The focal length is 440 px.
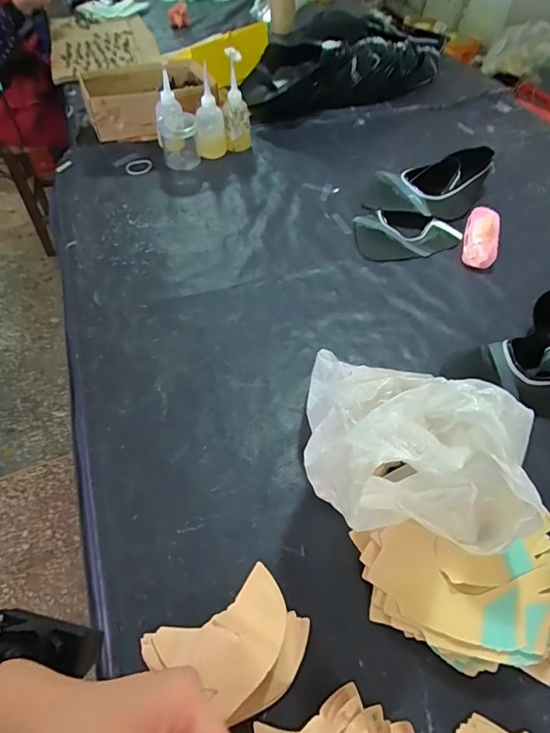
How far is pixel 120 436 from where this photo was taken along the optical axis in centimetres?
56.8

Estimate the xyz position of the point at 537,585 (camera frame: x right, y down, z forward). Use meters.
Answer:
(0.267, 0.223, 0.450)

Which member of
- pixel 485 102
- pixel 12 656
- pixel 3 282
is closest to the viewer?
pixel 12 656

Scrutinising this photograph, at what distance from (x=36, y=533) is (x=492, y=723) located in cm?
119.9

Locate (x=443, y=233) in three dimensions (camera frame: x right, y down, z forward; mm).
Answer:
(323, -255, 846)

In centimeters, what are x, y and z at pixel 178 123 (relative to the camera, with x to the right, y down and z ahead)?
(-21.5, -54.1, 98.4)

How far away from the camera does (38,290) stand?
1.833 metres

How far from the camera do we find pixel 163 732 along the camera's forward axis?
0.729ft

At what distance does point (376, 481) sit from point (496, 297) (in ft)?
1.603

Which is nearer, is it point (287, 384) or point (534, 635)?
point (534, 635)

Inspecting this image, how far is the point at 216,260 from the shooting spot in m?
0.793

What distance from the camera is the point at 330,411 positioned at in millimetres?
474

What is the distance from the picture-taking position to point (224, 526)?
506 millimetres

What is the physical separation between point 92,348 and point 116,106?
64.3 cm

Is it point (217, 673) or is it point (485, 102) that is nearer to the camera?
point (217, 673)

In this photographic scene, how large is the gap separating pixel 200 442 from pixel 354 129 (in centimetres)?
93.2

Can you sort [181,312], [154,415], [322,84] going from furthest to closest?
1. [322,84]
2. [181,312]
3. [154,415]

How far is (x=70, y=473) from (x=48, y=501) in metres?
0.095

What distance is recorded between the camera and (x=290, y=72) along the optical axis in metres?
1.120

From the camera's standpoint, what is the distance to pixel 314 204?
91.1 centimetres

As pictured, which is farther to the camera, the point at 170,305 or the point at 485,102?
the point at 485,102

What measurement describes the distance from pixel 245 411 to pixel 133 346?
20.5 centimetres

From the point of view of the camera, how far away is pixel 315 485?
1.473 feet
